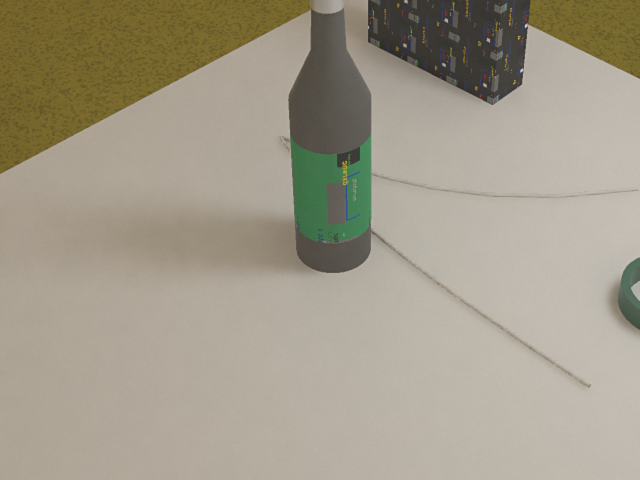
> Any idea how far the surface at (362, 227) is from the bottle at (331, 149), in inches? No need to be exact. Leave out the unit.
4
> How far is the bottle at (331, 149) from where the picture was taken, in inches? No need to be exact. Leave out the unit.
44
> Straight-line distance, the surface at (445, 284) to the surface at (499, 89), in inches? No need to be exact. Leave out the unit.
12
